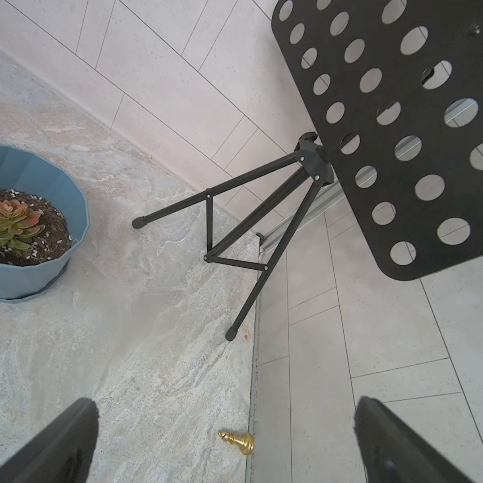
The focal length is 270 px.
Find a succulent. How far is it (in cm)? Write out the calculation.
Position in the image: (7, 218)
Opposite edges: (3, 245), (7, 201)
Apparent size = √((7 − 3)² + (245 − 201)²) = 44 px
Actual size ≈ 4.6 cm
Depth = focal length × actual size / apparent size = 270 × 4.6 / 44 = 28.2 cm
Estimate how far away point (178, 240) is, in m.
0.554
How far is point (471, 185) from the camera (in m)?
0.230
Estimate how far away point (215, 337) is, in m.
0.504
